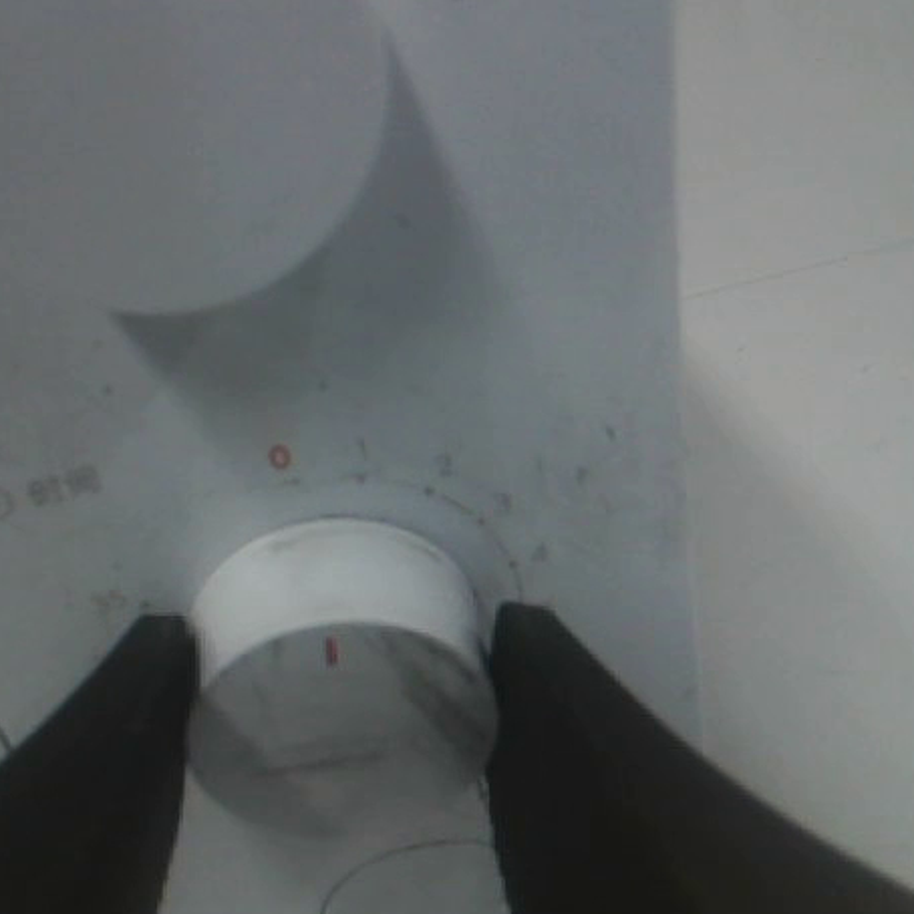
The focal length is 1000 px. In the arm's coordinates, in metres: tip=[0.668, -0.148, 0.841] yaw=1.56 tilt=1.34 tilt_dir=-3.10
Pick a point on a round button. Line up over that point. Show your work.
Round button: at (151, 143)
Spot straight below the gripper: (332, 683)
Gap right in the picture ≈ -0.002 m
Gap up in the picture ≈ -0.002 m
Picture right, in the arm's axes = (cos(yaw), sin(yaw)) = (cos(1.56), sin(1.56)) = (0.011, 1.000)
Picture up, in the arm's axes = (-sin(yaw), cos(yaw)) = (-1.000, 0.011)
Move = gap right · picture right + gap up · picture up = -0.002 · (0.011, 1.000) + (-0.002) · (-1.000, 0.011) = (0.002, -0.002) m
Goal = tip + move = (0.668, -0.148) + (0.002, -0.002) = (0.670, -0.150) m
Length of the move = √(0.002² + (-0.002)²) = 0.003 m
Lined up before moving (within 0.02 m)? 0.003 < 0.02, so yes
